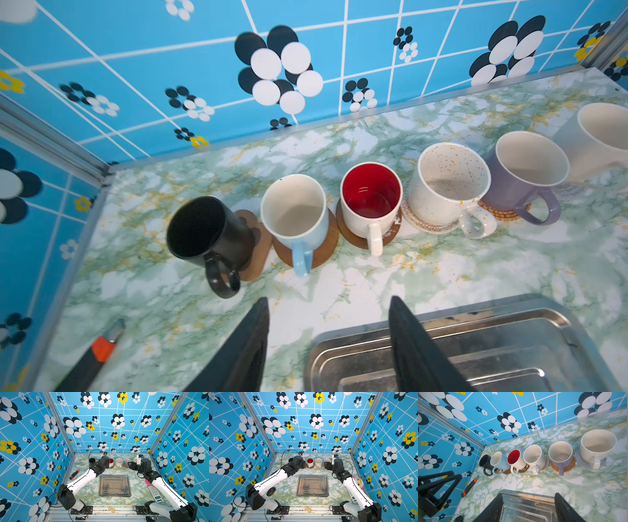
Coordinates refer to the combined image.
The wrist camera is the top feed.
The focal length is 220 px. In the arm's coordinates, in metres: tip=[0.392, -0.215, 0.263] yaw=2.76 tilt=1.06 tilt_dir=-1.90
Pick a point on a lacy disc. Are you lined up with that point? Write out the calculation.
Lacy disc: at (424, 224)
Spot straight below the gripper: (342, 329)
Error right in the image: about 0.140 m
Error up in the image: about 0.133 m
Image right, in the arm's axes = (cos(yaw), sin(yaw)) = (cos(2.76), sin(2.76)) = (-0.928, 0.372)
Image up, in the arm's axes = (-sin(yaw), cos(yaw)) = (-0.372, -0.928)
Move = error right * image right + error up * image up = 0.140 * (-0.928, 0.372) + 0.133 * (-0.372, -0.928) = (-0.179, -0.071) m
New position = tip + move = (0.392, -0.215) + (-0.179, -0.071) = (0.213, -0.286) m
Distance to move = sqrt((-0.179)^2 + (-0.071)^2) = 0.193 m
Lined up (within 0.02 m)? 0.193 >= 0.02, so no
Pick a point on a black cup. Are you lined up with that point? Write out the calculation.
Black cup: at (207, 230)
Spot straight below the gripper: (342, 329)
Error right in the image: about -0.204 m
Error up in the image: about 0.124 m
Image right, in the arm's axes = (cos(yaw), sin(yaw)) = (cos(2.76), sin(2.76)) = (-0.928, 0.372)
Image up, in the arm's axes = (-sin(yaw), cos(yaw)) = (-0.372, -0.928)
Move = error right * image right + error up * image up = -0.204 * (-0.928, 0.372) + 0.124 * (-0.372, -0.928) = (0.143, -0.191) m
New position = tip + move = (0.392, -0.215) + (0.143, -0.191) = (0.535, -0.406) m
Distance to move = sqrt(0.143^2 + (-0.191)^2) = 0.239 m
Lined up (within 0.02 m)? 0.239 >= 0.02, so no
